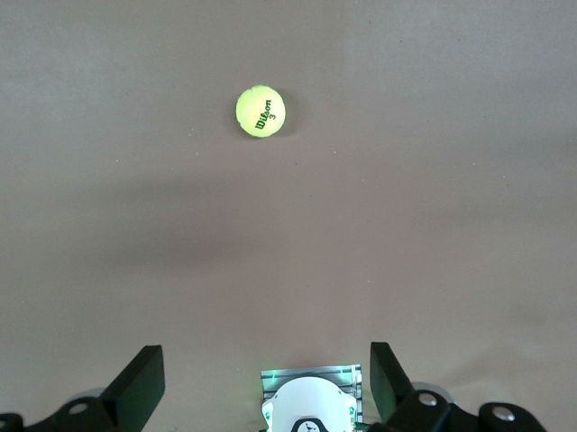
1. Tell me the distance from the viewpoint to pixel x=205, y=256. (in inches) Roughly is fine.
Looks like 24 in.
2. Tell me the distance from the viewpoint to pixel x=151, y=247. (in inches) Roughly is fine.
Looks like 23 in.
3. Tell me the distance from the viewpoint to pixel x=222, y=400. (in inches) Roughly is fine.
Looks like 28 in.
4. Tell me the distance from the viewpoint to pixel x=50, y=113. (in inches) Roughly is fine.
Looks like 20 in.
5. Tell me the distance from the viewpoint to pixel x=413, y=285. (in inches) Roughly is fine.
Looks like 24 in.
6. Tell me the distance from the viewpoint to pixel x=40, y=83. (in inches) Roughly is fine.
Looks like 20 in.
